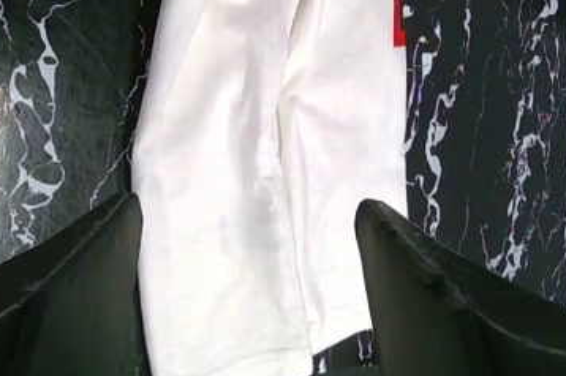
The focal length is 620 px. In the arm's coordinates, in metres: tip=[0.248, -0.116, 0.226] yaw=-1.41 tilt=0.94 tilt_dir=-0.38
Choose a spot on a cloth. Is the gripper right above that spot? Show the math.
Cloth: pixel (274, 114)
Where the gripper would land: (14, 130)
Offset right in the picture ~ 0.163 m
Offset up in the picture ~ 0.004 m
Picture right, in the arm's axes = (cos(yaw), sin(yaw)) = (cos(-1.41), sin(-1.41)) = (0.160, -0.987)
Picture up, in the arm's axes = (-sin(yaw), cos(yaw)) = (0.987, 0.160)
Move = offset right * picture right + offset up * picture up = 0.163 * (0.160, -0.987) + 0.004 * (0.987, 0.160) = (0.030, -0.160) m
Target = tip + move = (0.248, -0.116) + (0.030, -0.160) = (0.278, -0.276) m
Length of the move = sqrt(0.030**2 + (-0.160)**2) = 0.163 m
Lined up (within 0.02 m)? 0.163 >= 0.02, so no
